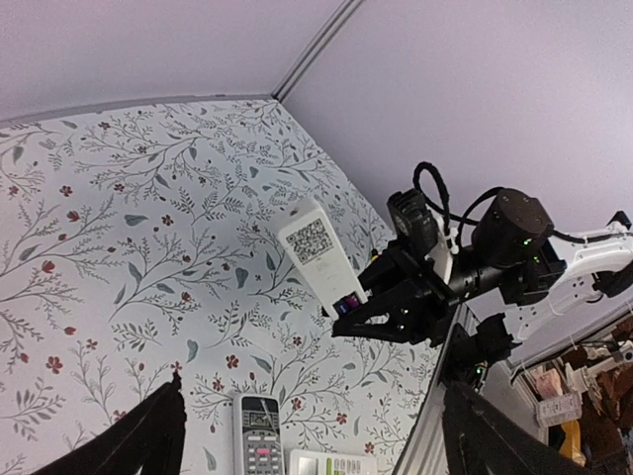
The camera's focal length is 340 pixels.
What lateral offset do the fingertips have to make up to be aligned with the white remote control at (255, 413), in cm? left 6
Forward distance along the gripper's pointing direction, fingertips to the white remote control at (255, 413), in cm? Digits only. 15
